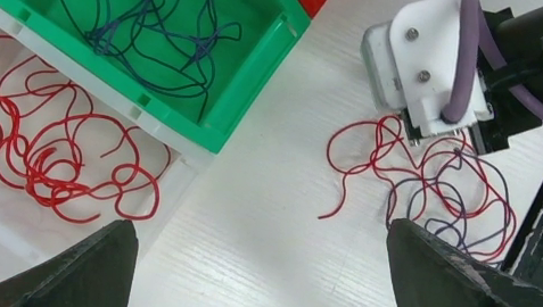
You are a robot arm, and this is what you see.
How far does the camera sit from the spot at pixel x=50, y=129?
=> 370 millimetres
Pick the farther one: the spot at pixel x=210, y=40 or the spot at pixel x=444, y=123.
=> the spot at pixel x=210, y=40
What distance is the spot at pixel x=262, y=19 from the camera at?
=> 379 millimetres
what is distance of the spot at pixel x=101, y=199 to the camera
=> 362 millimetres
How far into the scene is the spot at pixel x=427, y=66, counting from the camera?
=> 219 millimetres
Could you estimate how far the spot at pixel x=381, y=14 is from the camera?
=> 393 millimetres
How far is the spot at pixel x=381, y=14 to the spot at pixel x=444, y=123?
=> 206 millimetres
